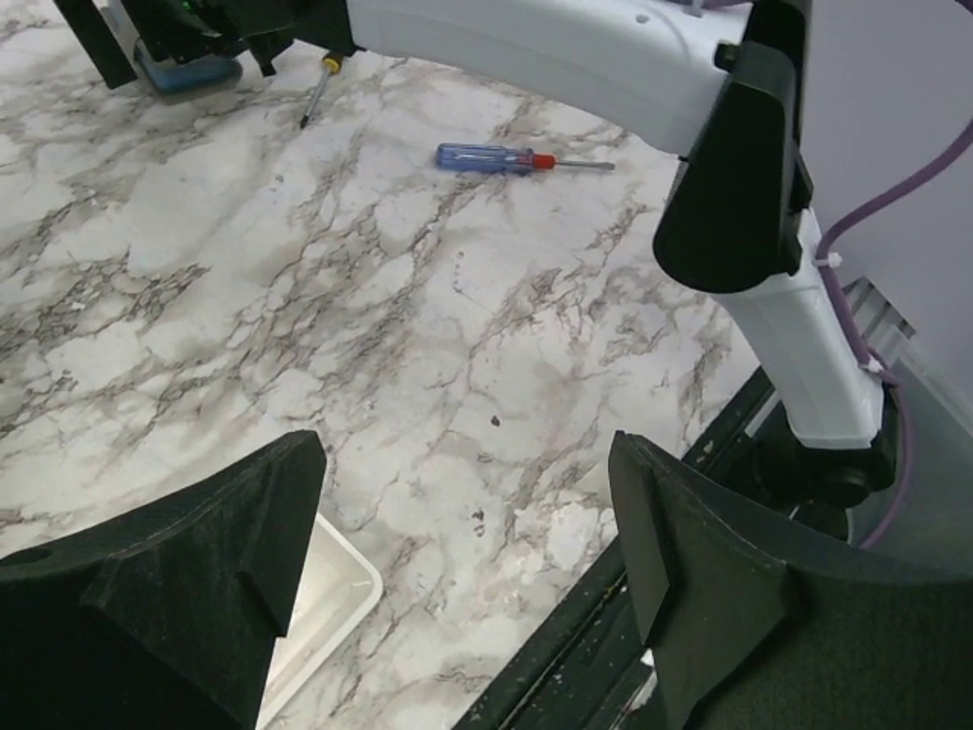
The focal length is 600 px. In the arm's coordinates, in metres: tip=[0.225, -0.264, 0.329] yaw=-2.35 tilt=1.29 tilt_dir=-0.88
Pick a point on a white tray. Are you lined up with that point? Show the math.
White tray: at (339, 592)
Going straight down, the gripper lands at: (349, 553)
Error right in the image ≈ 0.000 m
Error up in the image ≈ -0.021 m
Image right, in the arm's axes = (cos(yaw), sin(yaw)) = (cos(-2.35), sin(-2.35)) = (-0.703, -0.711)
Image up, in the arm's axes = (-sin(yaw), cos(yaw)) = (0.711, -0.703)
Move = error right * image right + error up * image up = 0.000 * (-0.703, -0.711) + (-0.021) * (0.711, -0.703) = (-0.015, 0.015) m
Goal = tip + move = (0.225, -0.264) + (-0.015, 0.015) = (0.210, -0.249) m
Distance to move = sqrt((-0.015)^2 + 0.015^2) = 0.021 m
Lined up (within 0.02 m)? 0.021 >= 0.02, so no
